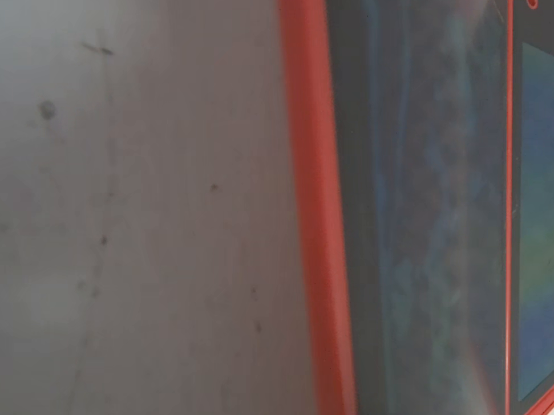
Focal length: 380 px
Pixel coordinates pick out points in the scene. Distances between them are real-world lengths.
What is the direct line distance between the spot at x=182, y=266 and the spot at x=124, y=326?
Looks like 1.5 cm.
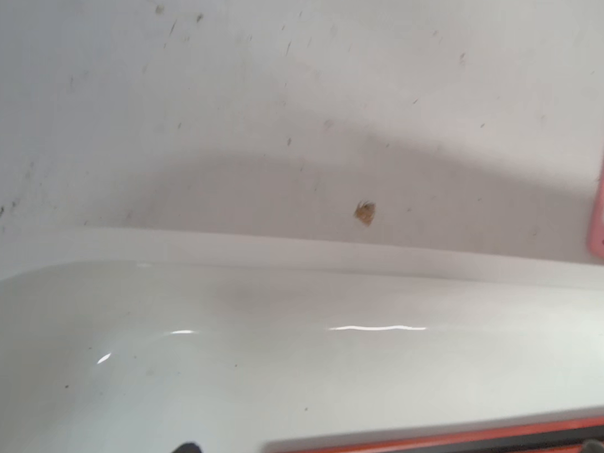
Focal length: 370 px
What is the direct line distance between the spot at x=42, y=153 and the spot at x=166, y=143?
Looks like 4.5 cm.
